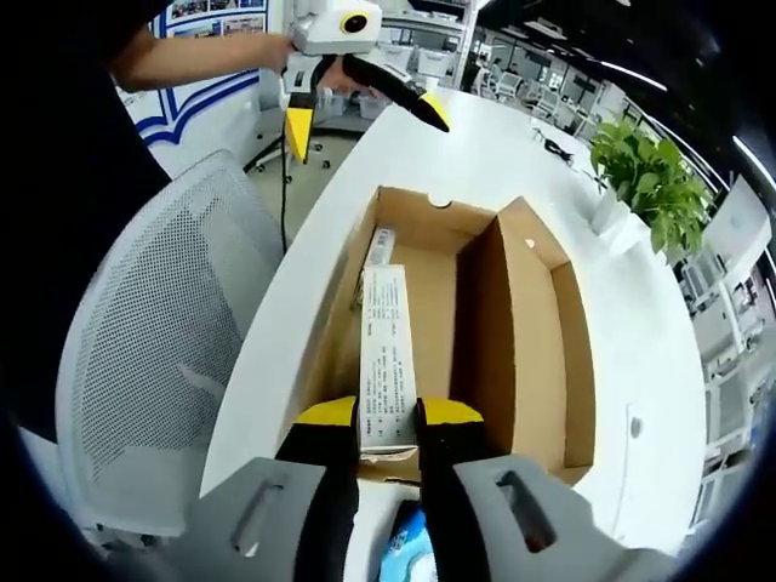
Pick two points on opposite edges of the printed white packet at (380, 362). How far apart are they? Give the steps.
Actual span ≈ 2.6 cm
Endpoints: (360, 362), (411, 362)
Span in the image = 411 - 360 = 51 px
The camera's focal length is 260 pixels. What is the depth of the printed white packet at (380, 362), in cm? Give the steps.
Depth = focal length * actual span / span in the image = 260 * 2.6 / 51 = 13.3 cm
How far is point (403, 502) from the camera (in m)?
0.182
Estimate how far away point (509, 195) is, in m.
0.488
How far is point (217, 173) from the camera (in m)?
0.222
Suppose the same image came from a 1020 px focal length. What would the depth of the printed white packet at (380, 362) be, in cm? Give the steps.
Depth = focal length * actual span / span in the image = 1020 * 2.6 / 51 = 52.0 cm
